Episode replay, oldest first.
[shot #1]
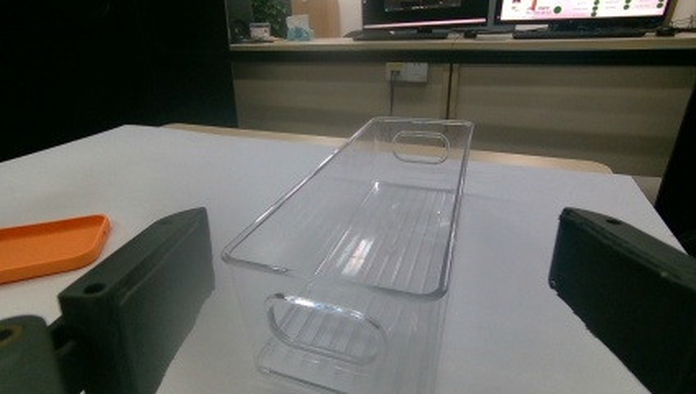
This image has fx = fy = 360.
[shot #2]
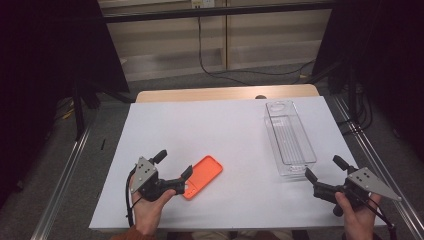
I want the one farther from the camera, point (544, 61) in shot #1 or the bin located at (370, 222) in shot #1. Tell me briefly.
That would be point (544, 61) in shot #1.

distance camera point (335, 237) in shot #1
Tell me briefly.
It's 29.7 centimeters away.

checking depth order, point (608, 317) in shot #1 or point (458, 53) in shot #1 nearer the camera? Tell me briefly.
Going with point (608, 317) in shot #1.

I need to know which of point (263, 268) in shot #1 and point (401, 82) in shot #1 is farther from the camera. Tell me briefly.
That's point (401, 82) in shot #1.

